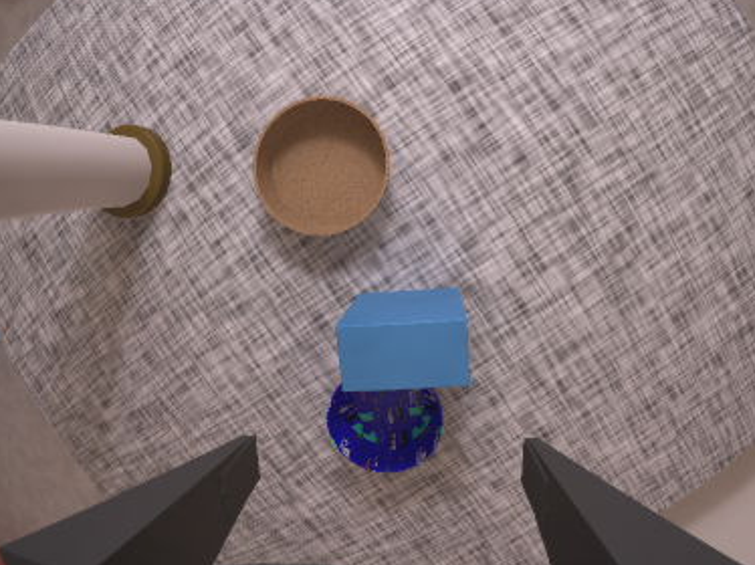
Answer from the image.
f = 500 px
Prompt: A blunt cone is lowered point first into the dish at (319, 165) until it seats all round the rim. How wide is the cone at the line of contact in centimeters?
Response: 10.8 cm

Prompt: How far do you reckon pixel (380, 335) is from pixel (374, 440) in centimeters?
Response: 16.6 cm

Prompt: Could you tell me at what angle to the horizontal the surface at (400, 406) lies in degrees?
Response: 0 degrees

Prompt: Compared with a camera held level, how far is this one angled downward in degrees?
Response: 78 degrees

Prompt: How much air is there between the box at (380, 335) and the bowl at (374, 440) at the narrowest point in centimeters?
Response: 0.5 cm

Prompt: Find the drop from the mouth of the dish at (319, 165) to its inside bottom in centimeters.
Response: 3.4 cm

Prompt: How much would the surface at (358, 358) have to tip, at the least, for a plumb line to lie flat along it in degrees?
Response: 90 degrees

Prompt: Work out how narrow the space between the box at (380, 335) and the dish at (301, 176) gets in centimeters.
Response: 5.7 cm

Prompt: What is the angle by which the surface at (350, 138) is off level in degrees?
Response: 0 degrees

